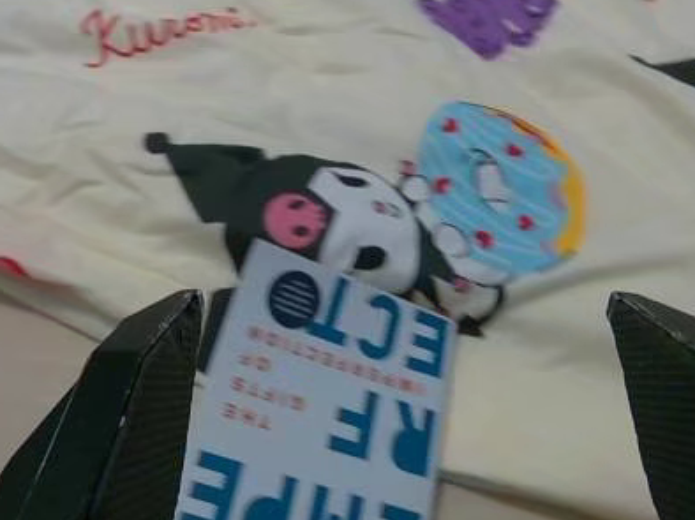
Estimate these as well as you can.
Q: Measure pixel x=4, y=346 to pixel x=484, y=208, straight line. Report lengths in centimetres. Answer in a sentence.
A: The actual distance between pixel x=4, y=346 and pixel x=484, y=208 is close to 31 cm.
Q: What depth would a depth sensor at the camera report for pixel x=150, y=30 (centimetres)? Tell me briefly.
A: The z-distance from the camera to pixel x=150, y=30 is 54 cm.
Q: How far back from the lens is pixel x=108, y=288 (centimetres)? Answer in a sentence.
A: Relative to the camera, pixel x=108, y=288 sits at a depth of 44 cm.
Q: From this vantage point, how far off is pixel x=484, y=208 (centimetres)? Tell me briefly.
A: Measured from the camera, pixel x=484, y=208 is 47 cm away.
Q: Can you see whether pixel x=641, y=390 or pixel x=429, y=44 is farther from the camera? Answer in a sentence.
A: Of pixel x=641, y=390 and pixel x=429, y=44, the one farther from the camera is pixel x=429, y=44.
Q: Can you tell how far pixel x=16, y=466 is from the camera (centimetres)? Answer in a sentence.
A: From the look of it, pixel x=16, y=466 is 7 cm from the camera.
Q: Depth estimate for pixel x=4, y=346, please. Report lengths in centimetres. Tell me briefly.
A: Measured from the camera, pixel x=4, y=346 is 45 cm away.
